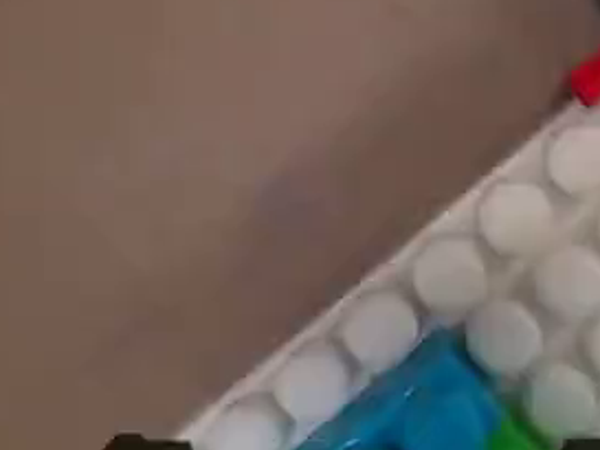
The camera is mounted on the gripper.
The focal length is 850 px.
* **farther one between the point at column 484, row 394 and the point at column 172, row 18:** the point at column 172, row 18
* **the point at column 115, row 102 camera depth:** 34 cm
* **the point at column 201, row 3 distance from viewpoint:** 33 cm
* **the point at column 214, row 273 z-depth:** 35 cm
